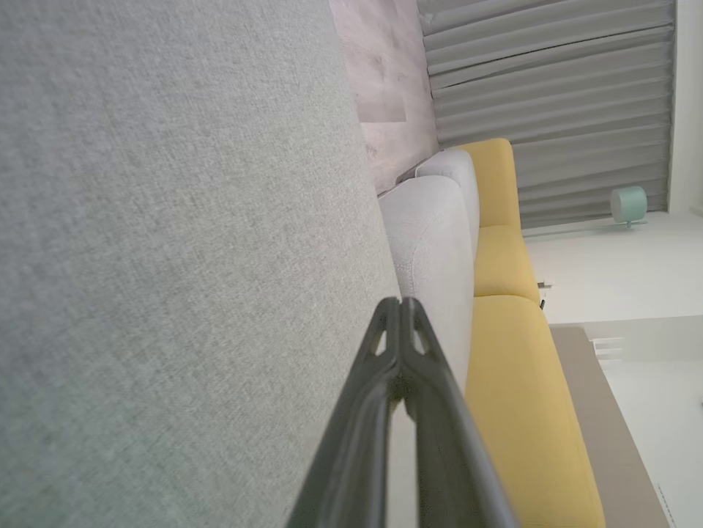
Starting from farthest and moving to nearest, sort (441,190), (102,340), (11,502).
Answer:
(441,190)
(102,340)
(11,502)

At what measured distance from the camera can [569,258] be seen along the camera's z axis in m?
2.51

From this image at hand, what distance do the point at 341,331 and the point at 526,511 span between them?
793 millimetres

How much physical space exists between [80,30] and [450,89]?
357.1 centimetres

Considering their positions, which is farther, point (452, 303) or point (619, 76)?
point (619, 76)

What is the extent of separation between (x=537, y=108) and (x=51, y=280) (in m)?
3.66

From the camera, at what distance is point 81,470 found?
0.10 metres

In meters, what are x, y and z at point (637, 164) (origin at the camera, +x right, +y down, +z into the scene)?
(2.542, -0.898, 2.903)

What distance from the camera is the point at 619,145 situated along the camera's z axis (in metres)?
2.90

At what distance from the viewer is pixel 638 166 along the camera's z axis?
290.3 centimetres

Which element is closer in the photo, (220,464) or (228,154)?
(220,464)

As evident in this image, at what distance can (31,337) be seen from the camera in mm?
95

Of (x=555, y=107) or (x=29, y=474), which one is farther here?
(x=555, y=107)

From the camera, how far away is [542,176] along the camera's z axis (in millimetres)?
3197

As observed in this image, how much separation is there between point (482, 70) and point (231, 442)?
3616mm

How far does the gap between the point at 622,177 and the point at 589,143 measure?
447mm

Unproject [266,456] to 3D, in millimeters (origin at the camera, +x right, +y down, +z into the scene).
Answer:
(-38, 86, 160)

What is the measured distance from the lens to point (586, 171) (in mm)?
3058

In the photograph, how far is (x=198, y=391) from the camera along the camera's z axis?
135mm

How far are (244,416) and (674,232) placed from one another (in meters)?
3.50

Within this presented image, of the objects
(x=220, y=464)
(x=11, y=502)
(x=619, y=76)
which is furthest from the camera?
(x=619, y=76)

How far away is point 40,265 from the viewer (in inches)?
3.90

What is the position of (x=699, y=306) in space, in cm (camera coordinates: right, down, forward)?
(178.2, 21.6, 158.6)
